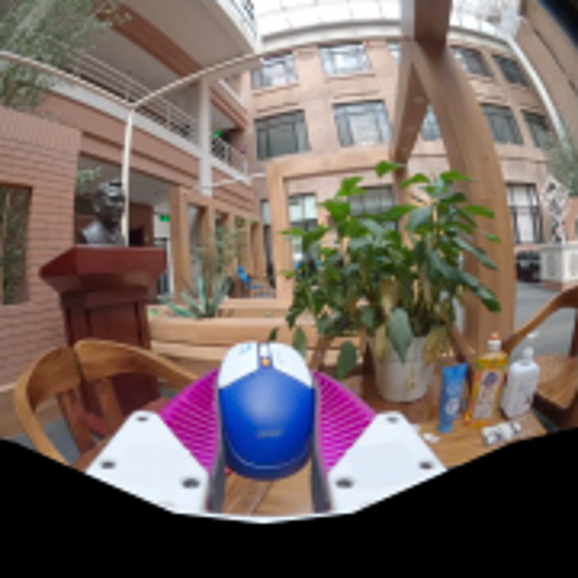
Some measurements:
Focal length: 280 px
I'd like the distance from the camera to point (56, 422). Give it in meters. 1.20
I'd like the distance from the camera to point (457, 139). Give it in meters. 1.33
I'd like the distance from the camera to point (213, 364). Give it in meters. 1.78
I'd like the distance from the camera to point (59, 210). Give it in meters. 1.45
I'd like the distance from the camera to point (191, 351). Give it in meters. 2.00
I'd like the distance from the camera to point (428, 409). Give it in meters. 0.81
